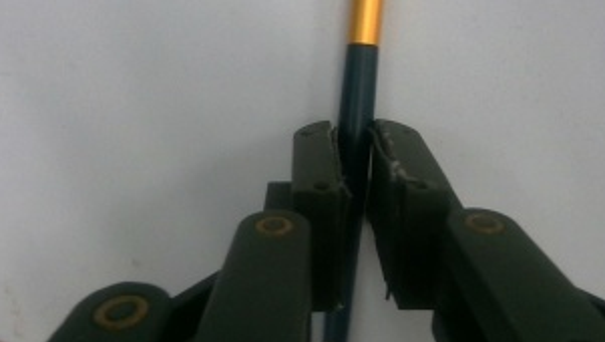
Prompt: what depth is the slim pen located at [358, 83] at
(a) 34 mm
(b) 58 mm
(c) 20 mm
(d) 101 mm
Response: (d)

Prompt: Camera-to-point [445, 71] range?
(a) 169 mm
(b) 107 mm
Response: (b)

Prompt: Range to point [19, 310]?
(a) 115 mm
(b) 196 mm
Response: (a)

Prompt: Distance, point [11, 260] to the slim pen located at [358, 83]?
(a) 98 mm
(b) 198 mm
Response: (a)

Prompt: In the actual world, point [585, 172] is how far from point [185, 29]?
(a) 48 mm
(b) 72 mm
(c) 107 mm
Response: (c)

Prompt: Quick one: depth of point [585, 172]?
(a) 109 mm
(b) 61 mm
(c) 20 mm
(d) 35 mm
Response: (a)

Prompt: Point [445, 71] is how far from point [314, 105]?
(a) 33 mm
(b) 17 mm
(c) 5 mm
(d) 9 mm
Response: (a)

Prompt: Give me the range from the camera to point [314, 105].
(a) 226 mm
(b) 108 mm
(c) 52 mm
Response: (b)

